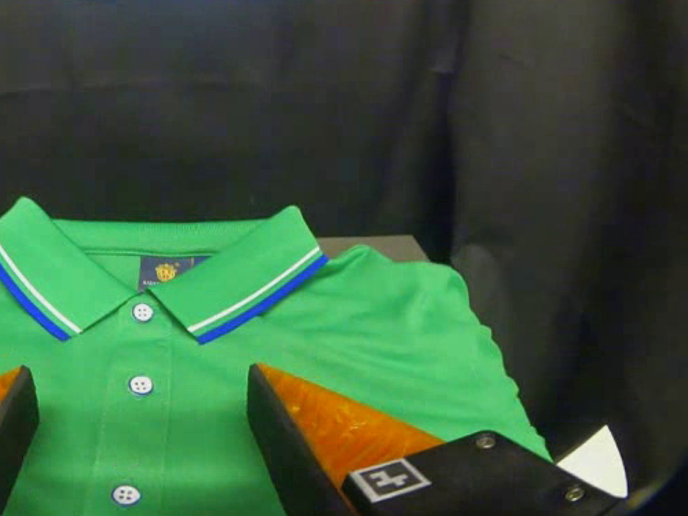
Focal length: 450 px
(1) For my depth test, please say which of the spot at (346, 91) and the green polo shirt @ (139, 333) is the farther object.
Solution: spot at (346, 91)
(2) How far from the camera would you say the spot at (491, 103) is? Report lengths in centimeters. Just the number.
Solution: 72.3
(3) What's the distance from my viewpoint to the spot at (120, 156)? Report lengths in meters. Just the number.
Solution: 0.676
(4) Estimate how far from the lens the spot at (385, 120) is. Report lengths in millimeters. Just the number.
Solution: 831
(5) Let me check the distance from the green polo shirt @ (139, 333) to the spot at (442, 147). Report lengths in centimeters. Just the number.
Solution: 76.5
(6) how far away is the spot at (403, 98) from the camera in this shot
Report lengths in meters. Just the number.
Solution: 0.812
